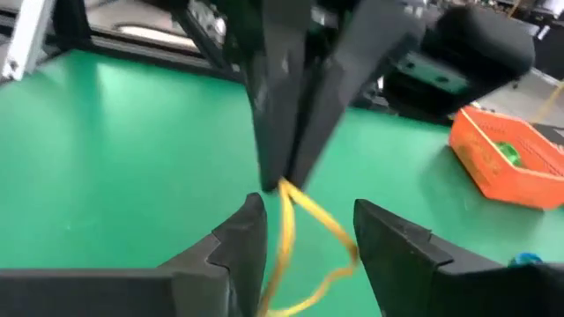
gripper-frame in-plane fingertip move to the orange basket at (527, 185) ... Right by 0.27 metres, down by 0.09 metres
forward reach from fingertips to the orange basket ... 0.20 metres
